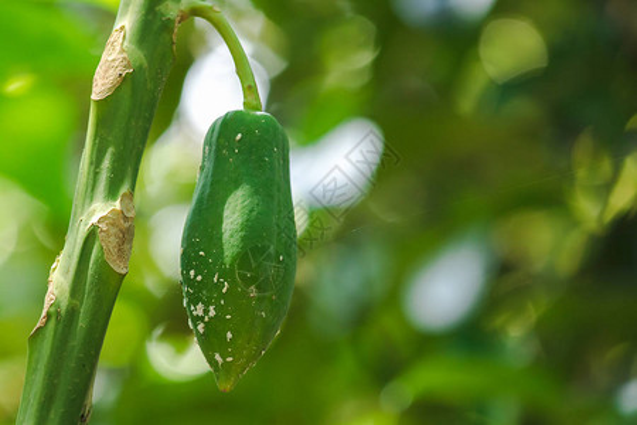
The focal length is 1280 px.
pixel (225, 299) to the unripe papaya at (238, 244) straight line: 0.030 m
depth of the unripe papaya: 0.681 m
range to pixel (228, 285): 0.673 m
depth of pixel (261, 190): 0.702 m
